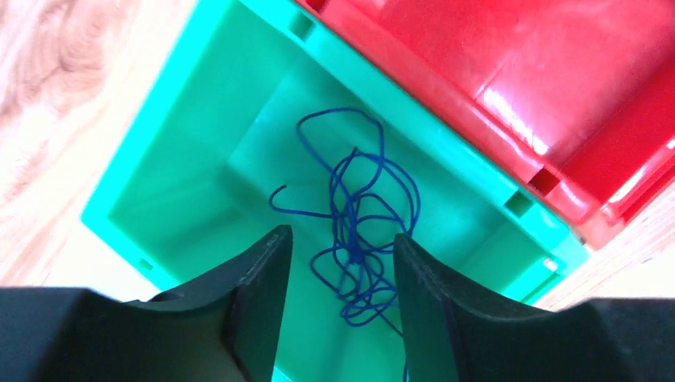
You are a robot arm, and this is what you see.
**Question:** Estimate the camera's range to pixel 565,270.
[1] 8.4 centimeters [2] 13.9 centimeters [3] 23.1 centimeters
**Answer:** 2

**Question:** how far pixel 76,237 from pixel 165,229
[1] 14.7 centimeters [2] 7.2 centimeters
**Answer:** 1

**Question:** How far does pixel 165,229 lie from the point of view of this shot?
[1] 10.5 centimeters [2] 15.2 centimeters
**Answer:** 2

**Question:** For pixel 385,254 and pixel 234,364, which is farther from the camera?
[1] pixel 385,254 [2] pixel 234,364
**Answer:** 1

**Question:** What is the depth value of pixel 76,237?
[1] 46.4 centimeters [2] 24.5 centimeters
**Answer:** 2

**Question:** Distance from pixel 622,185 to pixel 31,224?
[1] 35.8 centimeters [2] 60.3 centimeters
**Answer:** 1

